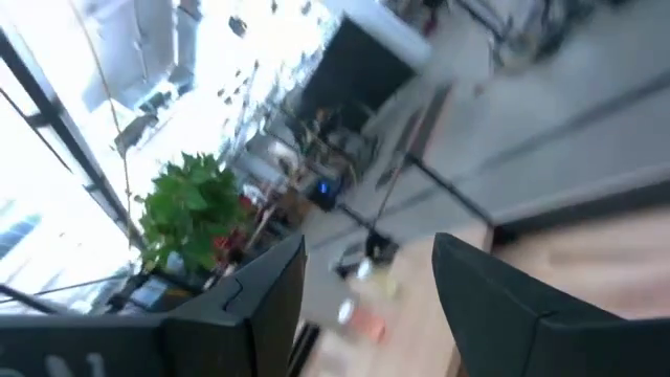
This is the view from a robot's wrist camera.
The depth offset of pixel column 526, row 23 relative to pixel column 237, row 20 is -0.45 m.
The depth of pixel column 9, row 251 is 2.71 m.
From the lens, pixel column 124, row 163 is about 3.27 m away.
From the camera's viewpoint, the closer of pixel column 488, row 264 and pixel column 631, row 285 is pixel column 488, row 264.
